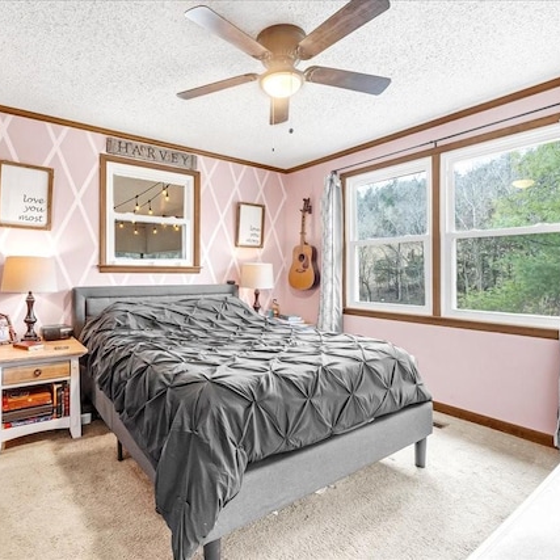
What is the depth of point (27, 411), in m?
2.631
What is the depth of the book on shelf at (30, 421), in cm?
261.5
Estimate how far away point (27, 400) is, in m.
2.643
